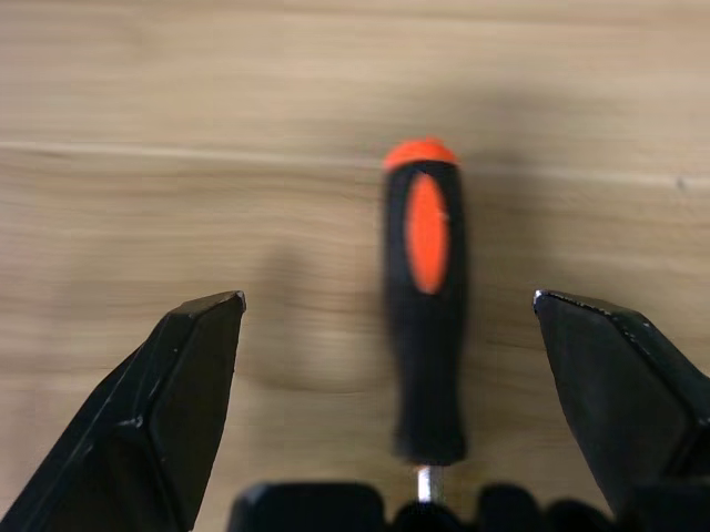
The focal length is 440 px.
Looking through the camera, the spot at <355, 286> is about 5.3 in away.
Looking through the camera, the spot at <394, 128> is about 6.2 in away.
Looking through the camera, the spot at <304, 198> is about 5.8 in away.
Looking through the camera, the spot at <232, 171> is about 5.9 in away.
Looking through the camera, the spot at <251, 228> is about 5.6 in away.
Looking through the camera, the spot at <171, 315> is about 3.0 in away.
